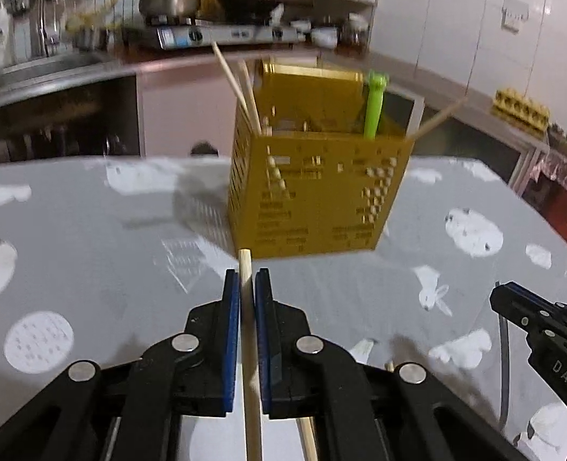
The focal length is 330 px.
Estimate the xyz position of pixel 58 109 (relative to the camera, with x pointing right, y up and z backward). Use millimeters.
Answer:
(-678, 356, -786)

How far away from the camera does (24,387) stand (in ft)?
0.535

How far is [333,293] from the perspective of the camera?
0.296 m

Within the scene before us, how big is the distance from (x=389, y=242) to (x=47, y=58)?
1.299 meters

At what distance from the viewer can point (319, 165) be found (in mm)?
265

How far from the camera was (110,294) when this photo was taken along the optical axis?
0.247 meters

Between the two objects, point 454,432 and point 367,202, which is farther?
point 367,202

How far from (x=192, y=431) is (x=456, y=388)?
20.9 cm

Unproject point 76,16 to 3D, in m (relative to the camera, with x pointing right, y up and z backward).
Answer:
(-0.826, 0.861, -0.945)

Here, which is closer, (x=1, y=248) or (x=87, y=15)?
(x=1, y=248)

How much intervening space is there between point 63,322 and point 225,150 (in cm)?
127.0

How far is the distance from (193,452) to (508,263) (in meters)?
0.414

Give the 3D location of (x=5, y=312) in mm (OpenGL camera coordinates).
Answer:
(-228, -77, -199)

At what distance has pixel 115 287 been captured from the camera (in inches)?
9.99

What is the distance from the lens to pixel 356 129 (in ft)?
1.105

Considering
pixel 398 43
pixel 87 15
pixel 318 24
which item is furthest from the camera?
pixel 318 24

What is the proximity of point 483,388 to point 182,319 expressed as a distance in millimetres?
268

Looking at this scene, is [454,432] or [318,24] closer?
[454,432]

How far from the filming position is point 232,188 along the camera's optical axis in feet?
1.049

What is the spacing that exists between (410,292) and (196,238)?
0.218 m

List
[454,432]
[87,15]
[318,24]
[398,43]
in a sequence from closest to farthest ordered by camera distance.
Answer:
[454,432] → [87,15] → [398,43] → [318,24]

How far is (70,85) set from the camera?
701 mm

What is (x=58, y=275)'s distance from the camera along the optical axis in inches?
9.67
